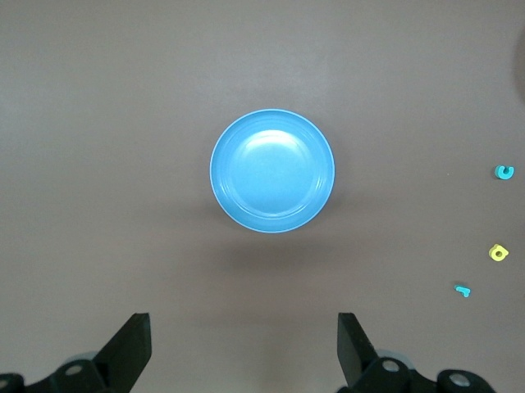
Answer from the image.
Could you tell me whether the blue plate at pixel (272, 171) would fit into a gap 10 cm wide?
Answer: no
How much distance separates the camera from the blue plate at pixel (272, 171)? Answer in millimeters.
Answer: 523
